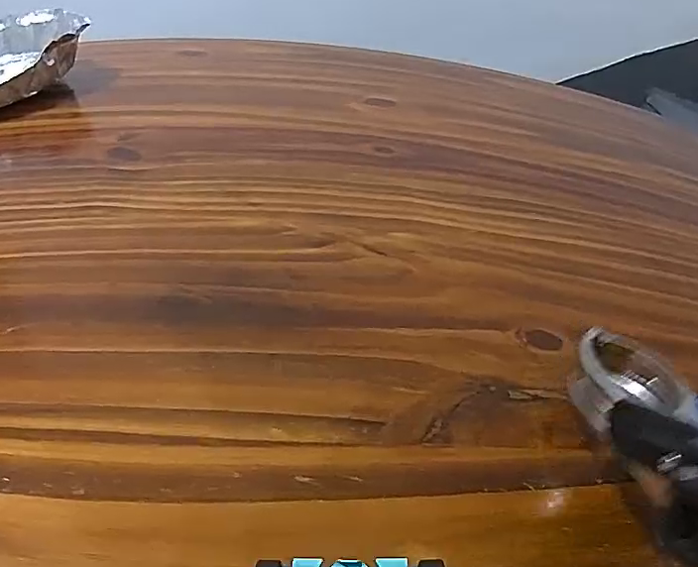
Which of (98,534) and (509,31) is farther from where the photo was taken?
(509,31)

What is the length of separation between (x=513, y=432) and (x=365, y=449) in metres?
0.06

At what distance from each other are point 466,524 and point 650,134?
23.41 inches

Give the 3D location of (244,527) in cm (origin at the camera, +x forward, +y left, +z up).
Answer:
(16.8, 3.1, -7.1)

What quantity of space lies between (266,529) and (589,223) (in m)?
0.30

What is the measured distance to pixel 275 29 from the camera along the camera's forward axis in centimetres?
172.4

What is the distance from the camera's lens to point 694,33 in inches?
64.80

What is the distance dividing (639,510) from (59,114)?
1.517 feet

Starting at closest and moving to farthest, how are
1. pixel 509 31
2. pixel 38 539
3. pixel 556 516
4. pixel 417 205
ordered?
pixel 38 539 < pixel 556 516 < pixel 417 205 < pixel 509 31

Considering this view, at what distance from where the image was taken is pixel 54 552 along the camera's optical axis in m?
0.15

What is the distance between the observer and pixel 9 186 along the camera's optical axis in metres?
0.33

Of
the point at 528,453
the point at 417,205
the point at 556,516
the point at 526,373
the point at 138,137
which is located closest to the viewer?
the point at 556,516

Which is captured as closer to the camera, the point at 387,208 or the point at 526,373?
the point at 526,373

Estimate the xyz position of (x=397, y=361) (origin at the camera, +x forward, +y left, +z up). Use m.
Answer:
(0.239, -0.019, -0.031)

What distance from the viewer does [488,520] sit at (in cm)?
18.0

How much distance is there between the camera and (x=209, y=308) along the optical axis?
25.1cm

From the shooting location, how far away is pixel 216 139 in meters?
0.40

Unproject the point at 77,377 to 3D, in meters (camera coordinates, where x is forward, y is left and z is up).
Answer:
(0.210, 0.101, -0.031)

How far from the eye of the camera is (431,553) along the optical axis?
16.8cm

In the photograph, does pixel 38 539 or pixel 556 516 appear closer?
pixel 38 539

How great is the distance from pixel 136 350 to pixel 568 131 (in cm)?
46.3

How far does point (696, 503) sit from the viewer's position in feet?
0.37

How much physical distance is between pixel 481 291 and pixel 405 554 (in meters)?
0.15
